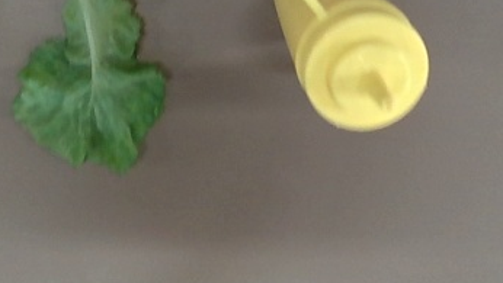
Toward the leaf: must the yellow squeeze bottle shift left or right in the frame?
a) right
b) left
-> b
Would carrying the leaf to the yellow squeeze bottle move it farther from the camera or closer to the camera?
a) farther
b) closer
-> b
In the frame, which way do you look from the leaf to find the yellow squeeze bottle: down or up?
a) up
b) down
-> a
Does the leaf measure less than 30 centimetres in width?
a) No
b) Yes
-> b
